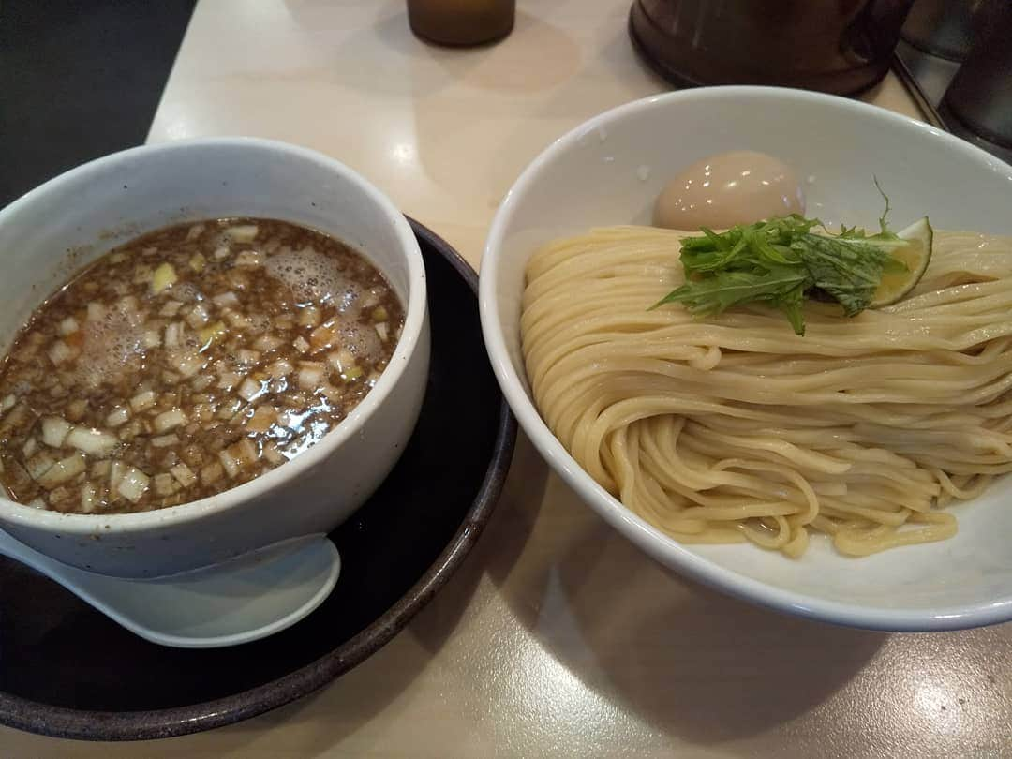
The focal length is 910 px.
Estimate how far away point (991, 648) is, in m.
0.318
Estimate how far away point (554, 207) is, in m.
0.358
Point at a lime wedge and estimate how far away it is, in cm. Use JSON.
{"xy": [912, 262], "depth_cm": 30.7}
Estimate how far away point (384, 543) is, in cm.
31.1
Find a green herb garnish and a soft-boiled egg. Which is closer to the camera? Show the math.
Green herb garnish: pixel (784, 266), depth ~ 29.1 cm
Soft-boiled egg: pixel (729, 192), depth ~ 36.3 cm
Comparison: 29.1 < 36.3
Answer: green herb garnish
